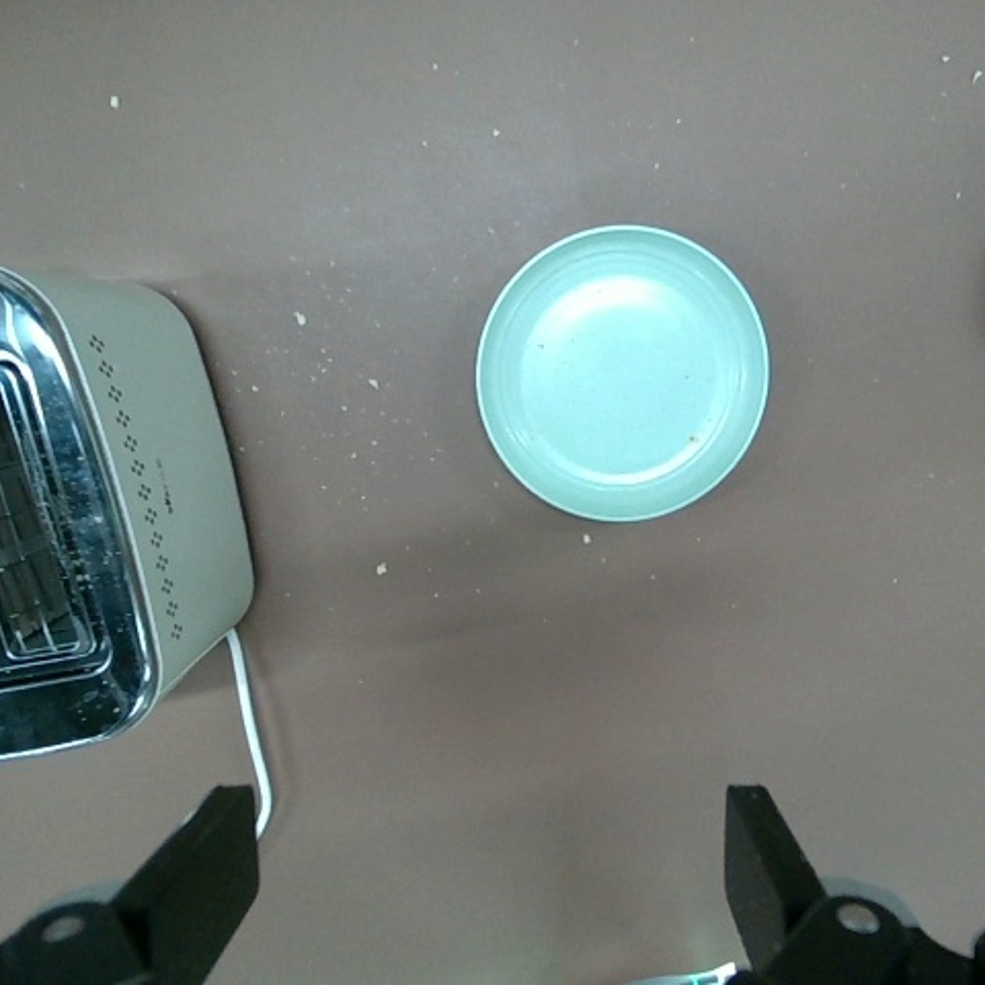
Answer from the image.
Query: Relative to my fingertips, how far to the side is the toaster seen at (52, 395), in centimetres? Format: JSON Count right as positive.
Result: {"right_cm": -22.5}
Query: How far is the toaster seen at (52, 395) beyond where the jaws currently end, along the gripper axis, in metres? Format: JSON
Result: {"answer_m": 0.221}
